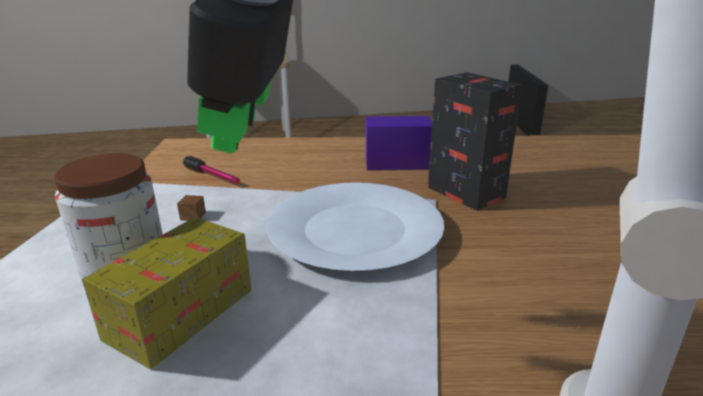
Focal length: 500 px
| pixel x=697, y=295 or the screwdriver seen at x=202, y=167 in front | pixel x=697, y=295 |
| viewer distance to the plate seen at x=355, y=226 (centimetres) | 61.0 |
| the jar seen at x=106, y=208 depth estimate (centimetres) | 45.6 |
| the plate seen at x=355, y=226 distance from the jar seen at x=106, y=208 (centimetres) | 27.7 |
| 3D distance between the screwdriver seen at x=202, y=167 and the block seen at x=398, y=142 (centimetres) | 30.3 |
